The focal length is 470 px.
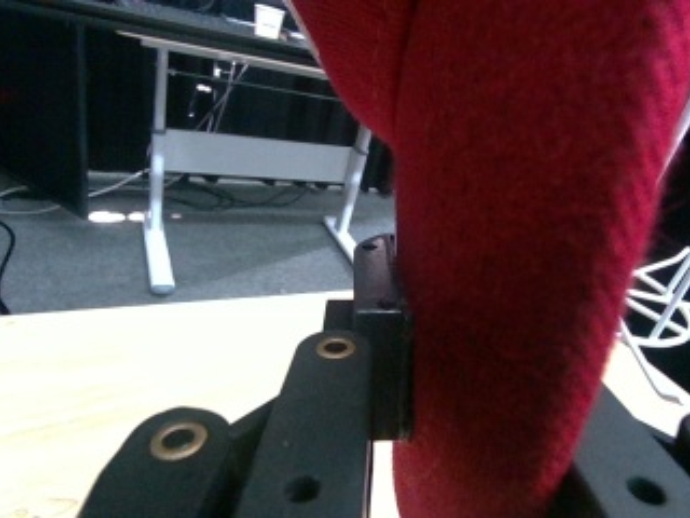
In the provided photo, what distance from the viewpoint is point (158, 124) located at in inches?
54.68

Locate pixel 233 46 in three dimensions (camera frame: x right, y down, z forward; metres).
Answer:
(-0.220, -0.423, 0.940)

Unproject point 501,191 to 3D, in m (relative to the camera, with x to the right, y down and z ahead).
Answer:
(0.019, -0.008, 0.055)

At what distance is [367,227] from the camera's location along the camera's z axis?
1983 mm

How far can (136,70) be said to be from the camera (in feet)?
5.488

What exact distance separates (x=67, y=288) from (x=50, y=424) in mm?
1081

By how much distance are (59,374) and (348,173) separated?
144.3cm

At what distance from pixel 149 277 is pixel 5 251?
0.398m

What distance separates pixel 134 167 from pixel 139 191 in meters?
0.095

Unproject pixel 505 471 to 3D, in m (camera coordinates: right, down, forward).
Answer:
(0.022, 0.029, 0.063)

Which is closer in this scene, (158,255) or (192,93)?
(158,255)

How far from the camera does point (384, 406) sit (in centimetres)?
8.6

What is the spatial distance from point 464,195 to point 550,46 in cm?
2.0

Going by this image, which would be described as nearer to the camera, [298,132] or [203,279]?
[203,279]

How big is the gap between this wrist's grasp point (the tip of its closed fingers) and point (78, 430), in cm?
32.2

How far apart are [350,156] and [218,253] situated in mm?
580

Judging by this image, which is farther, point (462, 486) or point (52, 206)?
point (52, 206)

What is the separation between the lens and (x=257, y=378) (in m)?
0.418

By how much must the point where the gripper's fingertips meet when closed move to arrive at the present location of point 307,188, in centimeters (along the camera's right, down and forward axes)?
(-19.2, -34.3, 214.4)

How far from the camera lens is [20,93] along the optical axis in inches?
54.33

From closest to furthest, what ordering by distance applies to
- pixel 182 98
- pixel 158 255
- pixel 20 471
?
pixel 20 471 < pixel 158 255 < pixel 182 98

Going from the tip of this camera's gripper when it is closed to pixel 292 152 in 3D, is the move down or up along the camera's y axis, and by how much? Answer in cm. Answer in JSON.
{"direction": "up", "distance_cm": 38.1}

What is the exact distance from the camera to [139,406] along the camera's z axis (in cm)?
36.4

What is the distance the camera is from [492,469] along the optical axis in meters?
0.065

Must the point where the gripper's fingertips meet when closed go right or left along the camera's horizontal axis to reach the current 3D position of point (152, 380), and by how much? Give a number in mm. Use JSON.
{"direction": "left", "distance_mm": 172}

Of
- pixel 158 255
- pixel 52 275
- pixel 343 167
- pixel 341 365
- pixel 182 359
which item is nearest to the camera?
pixel 341 365

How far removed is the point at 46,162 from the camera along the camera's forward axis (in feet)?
4.655
